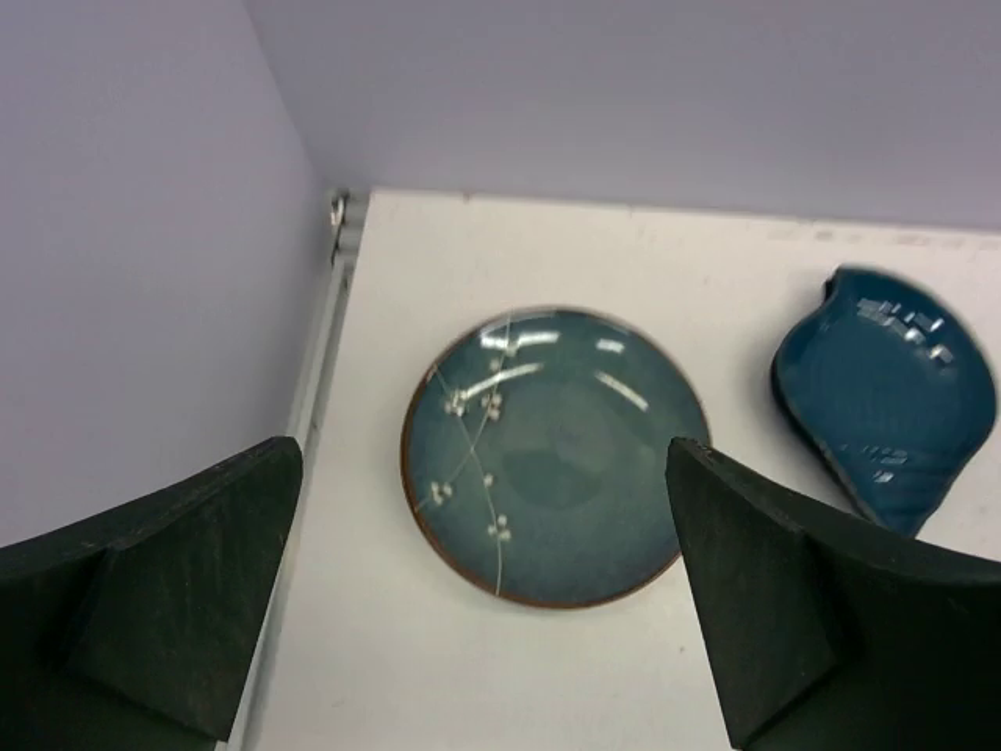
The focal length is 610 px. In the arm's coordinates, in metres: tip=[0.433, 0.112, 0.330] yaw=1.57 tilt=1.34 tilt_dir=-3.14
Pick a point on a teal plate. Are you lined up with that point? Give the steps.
Teal plate: at (540, 426)
Where the gripper would land if it went straight down: (504, 591)
Gap right in the image ≈ 0.026 m
Gap up in the image ≈ 0.118 m
Image right, in the arm's axes = (cos(yaw), sin(yaw)) = (cos(1.57), sin(1.57)) = (0.001, 1.000)
Image up, in the arm's axes = (-sin(yaw), cos(yaw)) = (-1.000, 0.001)
Move = gap right × image right + gap up × image up = 0.026 × (0.001, 1.000) + 0.118 × (-1.000, 0.001) = (-0.118, 0.026) m
Goal = tip + move = (0.433, 0.112) + (-0.118, 0.026) = (0.315, 0.138) m
Length of the move = √((-0.118)² + 0.026²) = 0.121 m
Lined up (within 0.02 m)? 0.121 ≥ 0.02, so no
